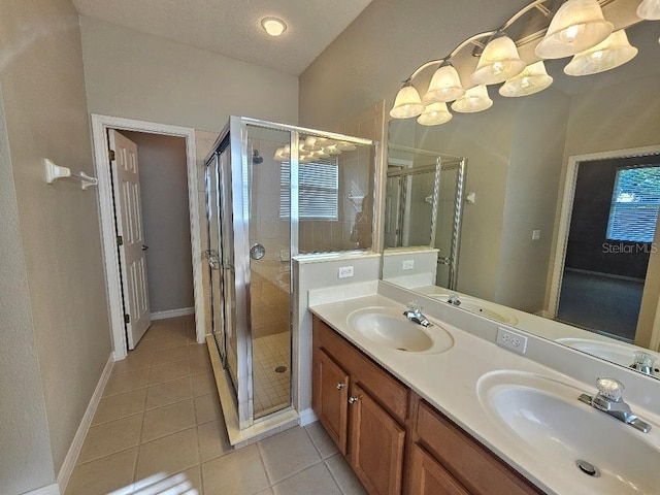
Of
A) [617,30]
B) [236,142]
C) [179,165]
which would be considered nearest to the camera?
[617,30]

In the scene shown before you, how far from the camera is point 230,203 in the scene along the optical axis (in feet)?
5.30

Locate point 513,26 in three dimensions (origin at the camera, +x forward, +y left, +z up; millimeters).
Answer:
(1107, -744, 900)

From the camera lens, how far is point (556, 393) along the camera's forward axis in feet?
2.84

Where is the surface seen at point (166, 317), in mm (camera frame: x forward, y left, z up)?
(3381, 2030, -864)

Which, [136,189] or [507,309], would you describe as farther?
[136,189]

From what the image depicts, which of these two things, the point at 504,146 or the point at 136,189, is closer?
the point at 504,146

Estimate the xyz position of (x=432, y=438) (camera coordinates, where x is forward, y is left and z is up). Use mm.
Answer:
(879, -331, -617)

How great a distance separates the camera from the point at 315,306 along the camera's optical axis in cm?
163

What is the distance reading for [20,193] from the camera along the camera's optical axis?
3.81 ft

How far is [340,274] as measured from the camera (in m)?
1.72

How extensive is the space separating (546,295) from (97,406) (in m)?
2.75

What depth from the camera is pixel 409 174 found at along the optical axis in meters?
1.72

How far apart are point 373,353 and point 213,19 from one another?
253cm

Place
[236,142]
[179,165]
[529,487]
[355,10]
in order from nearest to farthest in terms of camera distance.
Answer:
[529,487] < [236,142] < [355,10] < [179,165]

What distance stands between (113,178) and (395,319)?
2597 mm

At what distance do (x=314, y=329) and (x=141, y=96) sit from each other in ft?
7.88

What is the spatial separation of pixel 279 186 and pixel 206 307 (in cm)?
173

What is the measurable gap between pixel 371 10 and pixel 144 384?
3177 mm

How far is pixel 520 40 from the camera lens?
1.09 meters

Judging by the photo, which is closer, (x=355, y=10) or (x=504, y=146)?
(x=504, y=146)

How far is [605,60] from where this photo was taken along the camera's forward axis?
90cm

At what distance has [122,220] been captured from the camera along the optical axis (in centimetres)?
246
